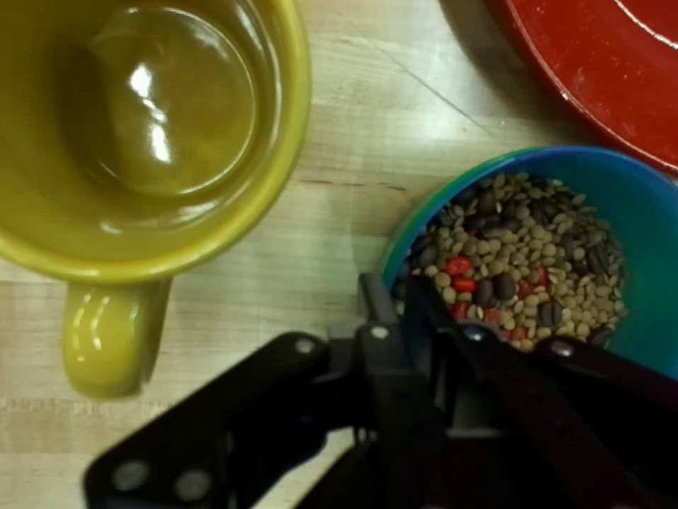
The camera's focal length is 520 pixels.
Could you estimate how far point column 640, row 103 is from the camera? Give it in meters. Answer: 0.210 m
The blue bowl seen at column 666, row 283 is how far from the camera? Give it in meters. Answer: 0.208 m
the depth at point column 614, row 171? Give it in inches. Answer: 7.5 in
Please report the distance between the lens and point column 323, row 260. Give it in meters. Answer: 0.223 m
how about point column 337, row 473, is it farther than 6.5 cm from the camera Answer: Yes
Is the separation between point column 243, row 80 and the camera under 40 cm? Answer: Yes
